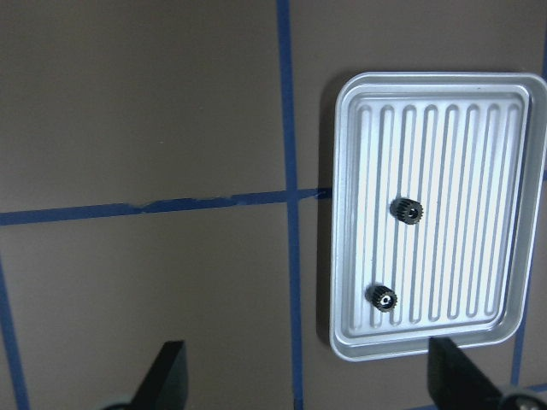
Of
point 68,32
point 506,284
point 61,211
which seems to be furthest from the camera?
point 506,284

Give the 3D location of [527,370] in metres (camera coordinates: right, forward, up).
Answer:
(0.275, 0.429, -0.180)

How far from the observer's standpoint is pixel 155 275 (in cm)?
33.7

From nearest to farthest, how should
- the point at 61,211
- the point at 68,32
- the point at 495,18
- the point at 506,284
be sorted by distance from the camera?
1. the point at 68,32
2. the point at 61,211
3. the point at 495,18
4. the point at 506,284

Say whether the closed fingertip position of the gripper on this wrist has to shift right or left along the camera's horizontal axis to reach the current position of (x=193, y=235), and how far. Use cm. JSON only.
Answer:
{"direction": "left", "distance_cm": 8.1}

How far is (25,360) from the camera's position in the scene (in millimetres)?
334

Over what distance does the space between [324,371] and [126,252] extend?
218 millimetres

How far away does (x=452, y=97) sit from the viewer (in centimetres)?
34.7

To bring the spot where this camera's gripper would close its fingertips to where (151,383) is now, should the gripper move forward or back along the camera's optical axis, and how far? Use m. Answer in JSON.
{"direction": "back", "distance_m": 0.044}

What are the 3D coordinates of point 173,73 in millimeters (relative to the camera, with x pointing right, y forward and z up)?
(-78, 306, 102)

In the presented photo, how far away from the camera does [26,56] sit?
0.286 meters

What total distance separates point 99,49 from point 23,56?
5.3 cm

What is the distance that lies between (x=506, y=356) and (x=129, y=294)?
0.388 metres

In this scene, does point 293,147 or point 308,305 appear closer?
point 293,147

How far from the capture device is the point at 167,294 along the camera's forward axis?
34.2 cm

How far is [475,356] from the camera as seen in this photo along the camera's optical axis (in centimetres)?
41.3

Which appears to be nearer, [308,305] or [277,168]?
[277,168]

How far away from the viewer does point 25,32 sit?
28.3 cm

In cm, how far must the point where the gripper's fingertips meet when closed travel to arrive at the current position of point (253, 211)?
18.9

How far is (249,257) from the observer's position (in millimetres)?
348

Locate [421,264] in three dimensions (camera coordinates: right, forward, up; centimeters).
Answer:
(13.9, 37.8, -5.6)

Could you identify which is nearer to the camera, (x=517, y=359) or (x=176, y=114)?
(x=176, y=114)

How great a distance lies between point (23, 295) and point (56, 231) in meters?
0.061

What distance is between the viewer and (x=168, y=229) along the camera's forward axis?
0.331 metres

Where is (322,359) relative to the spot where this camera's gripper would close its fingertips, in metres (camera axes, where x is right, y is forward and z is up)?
(0.034, 0.222, -0.091)

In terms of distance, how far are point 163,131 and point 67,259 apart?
0.130m

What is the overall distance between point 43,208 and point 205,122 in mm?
144
